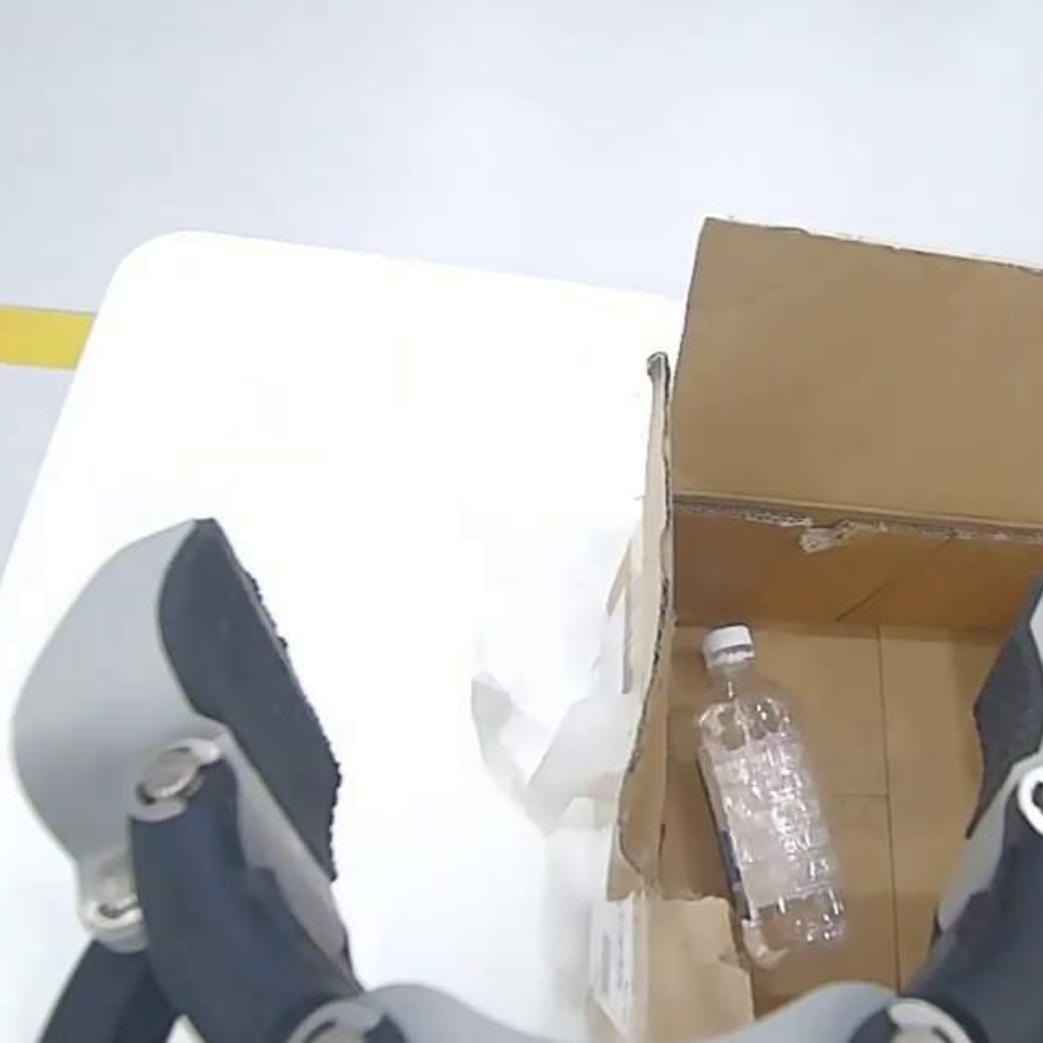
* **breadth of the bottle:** 0.062 m.
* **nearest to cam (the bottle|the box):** The box.
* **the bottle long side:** 0.175 m.
